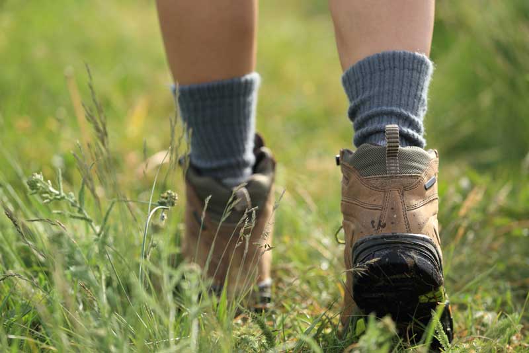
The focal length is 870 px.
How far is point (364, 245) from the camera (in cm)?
77.0
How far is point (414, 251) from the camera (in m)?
0.753
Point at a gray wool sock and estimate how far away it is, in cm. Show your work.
Pixel: (221, 125)
Edge pixels: (219, 80), (227, 185)
Span in pixels = √((227 - 219)² + (185 - 80)²) = 105 px
Actual span ≈ 11.9 cm
Distance from the camera = focal length × actual span / span in pixels = 870 × 11.9 / 105 = 98.6 cm
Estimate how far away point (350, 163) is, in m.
0.805
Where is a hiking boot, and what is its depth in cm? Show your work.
Pixel: (392, 234)
Edge pixels: (386, 127), (402, 333)
Span in pixels = √((402 - 386)² + (333 - 127)²) = 207 px
Actual span ≈ 18.5 cm
Distance from the camera = focal length × actual span / span in pixels = 870 × 18.5 / 207 = 77.8 cm
